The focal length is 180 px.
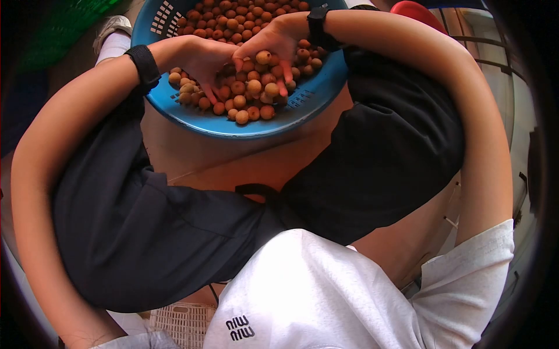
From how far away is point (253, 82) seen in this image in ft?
0.788

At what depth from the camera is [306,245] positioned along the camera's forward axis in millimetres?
206

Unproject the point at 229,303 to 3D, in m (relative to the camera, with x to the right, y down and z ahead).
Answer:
(-0.038, 0.126, 0.136)

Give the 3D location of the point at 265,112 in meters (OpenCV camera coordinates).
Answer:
(-0.004, -0.096, 0.275)

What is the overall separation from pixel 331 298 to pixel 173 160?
413 mm

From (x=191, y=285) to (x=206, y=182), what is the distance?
31.5cm

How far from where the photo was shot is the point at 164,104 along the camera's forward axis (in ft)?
0.765

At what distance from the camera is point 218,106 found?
0.284m

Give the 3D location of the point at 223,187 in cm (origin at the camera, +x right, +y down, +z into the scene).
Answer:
(-11.0, 3.6, 42.9)

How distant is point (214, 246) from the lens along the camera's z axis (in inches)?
7.02

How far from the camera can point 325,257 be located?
0.578ft

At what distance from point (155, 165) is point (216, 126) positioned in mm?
238

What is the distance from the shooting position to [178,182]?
15.93 inches

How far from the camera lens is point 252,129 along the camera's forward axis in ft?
0.902

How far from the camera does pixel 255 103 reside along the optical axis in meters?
0.285

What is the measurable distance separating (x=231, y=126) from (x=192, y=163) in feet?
0.588
